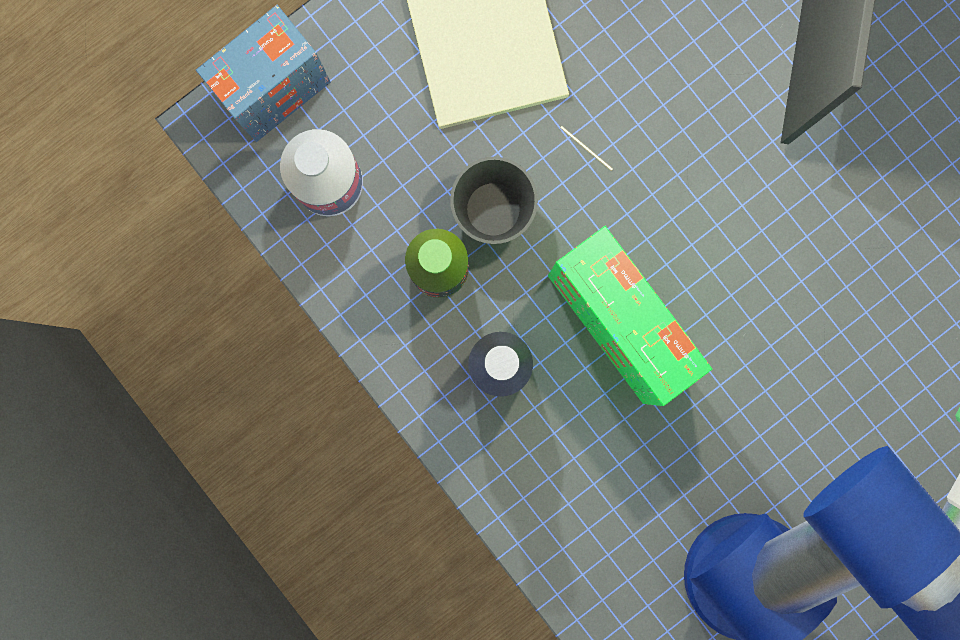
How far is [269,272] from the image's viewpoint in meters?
2.768

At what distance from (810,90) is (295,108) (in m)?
0.524

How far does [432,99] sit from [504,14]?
0.363 ft

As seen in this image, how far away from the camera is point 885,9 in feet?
6.259

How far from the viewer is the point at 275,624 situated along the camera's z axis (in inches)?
99.61

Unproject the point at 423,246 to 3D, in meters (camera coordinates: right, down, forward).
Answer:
(-0.051, -0.066, 1.714)

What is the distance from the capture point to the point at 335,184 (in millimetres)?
1746

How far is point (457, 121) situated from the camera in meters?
1.883

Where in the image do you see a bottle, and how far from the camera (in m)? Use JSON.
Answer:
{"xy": [321, 172], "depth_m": 1.706}

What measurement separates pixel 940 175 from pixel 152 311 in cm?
128.1

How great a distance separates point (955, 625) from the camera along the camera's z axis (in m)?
1.647

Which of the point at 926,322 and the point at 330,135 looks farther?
the point at 926,322

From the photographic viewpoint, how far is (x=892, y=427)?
1893mm

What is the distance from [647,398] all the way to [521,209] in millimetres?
236

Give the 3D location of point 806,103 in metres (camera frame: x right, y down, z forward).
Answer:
(0.289, -0.191, 1.680)

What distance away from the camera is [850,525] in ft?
5.177

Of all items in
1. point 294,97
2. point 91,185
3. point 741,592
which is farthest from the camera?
point 91,185

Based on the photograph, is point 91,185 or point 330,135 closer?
point 330,135
